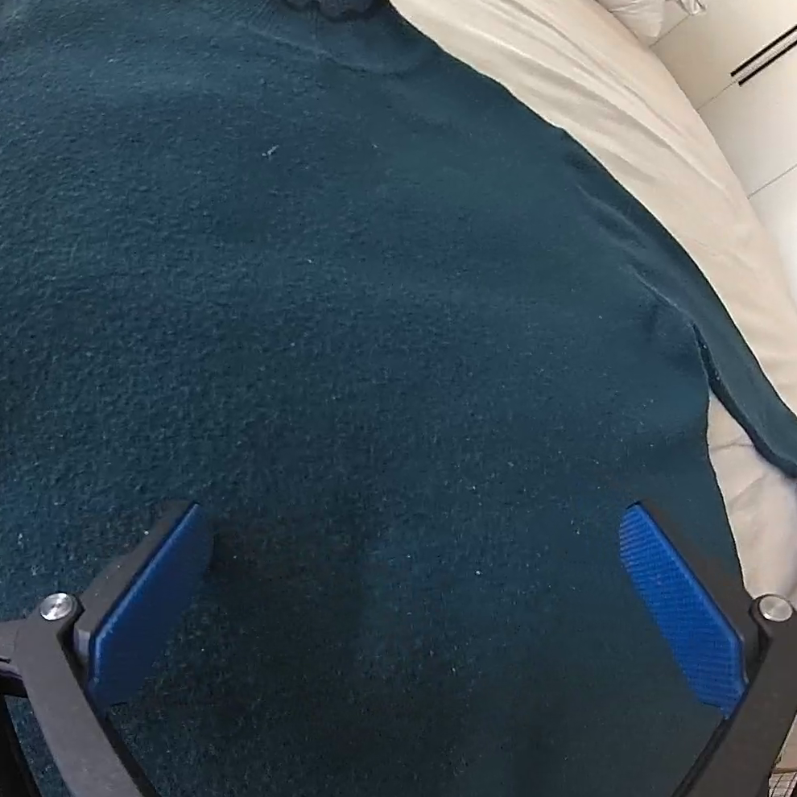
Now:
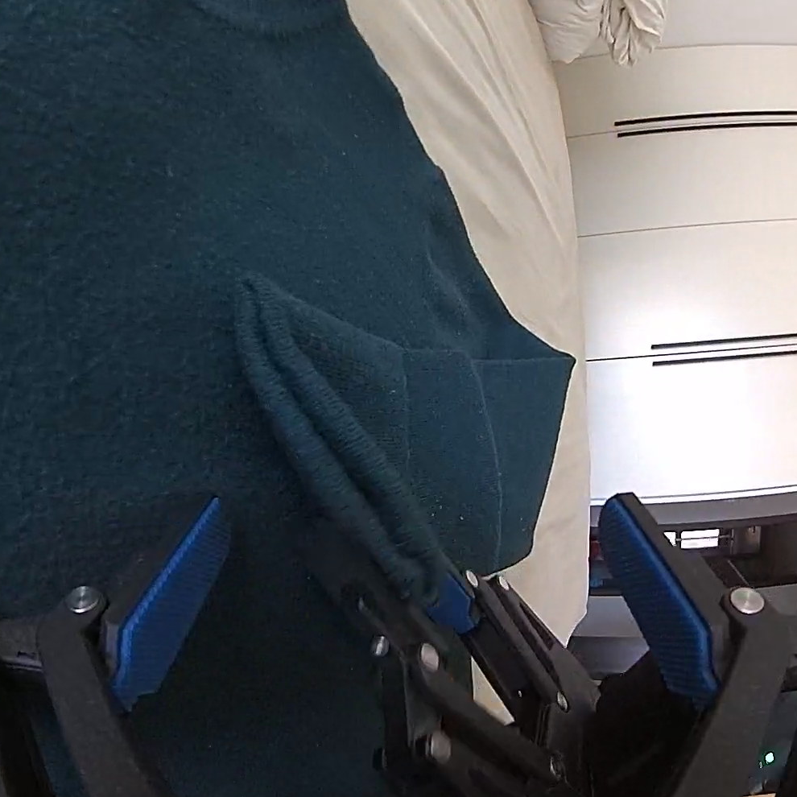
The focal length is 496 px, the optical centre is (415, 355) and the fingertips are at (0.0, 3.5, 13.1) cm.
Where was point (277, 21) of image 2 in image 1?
[397, 64]
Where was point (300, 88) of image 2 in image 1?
[433, 97]
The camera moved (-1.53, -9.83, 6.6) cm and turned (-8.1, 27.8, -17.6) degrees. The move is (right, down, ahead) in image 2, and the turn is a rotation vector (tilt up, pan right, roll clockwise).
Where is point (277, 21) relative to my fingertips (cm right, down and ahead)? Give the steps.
Same point in image 1: (397, 64)
Lens distortion: noticeable, but triangulation still works here
Corrected for the turn = (397, 64) rotated by (8.1, -27.8, 17.6) degrees = (248, -109)
Disparity in y = -109 − 21 = -130 px
Pixels from centre = -109 − 355 = -464 px
Depth = (focal length × move down − pixels from centre × move ahead) ÷ disparity = (496 × (-9.83) − (-464) × 6.6) ÷ (-130) = (-4875.68 − (-3062.4)) ÷ (-130) = -1813.28 ÷ (-130) = 13.9 cm
Right of the camera ≈ -4.9 cm
Down from the camera ≈ -11.7 cm
Offset = (right, down, depth) − fingertips = (-4.9, -11.7, 13.9) − (0.0, 3.5, 13.1) = (-4.9, -15.2, 0.8) cm
Would closing now pinch that exact spot? no
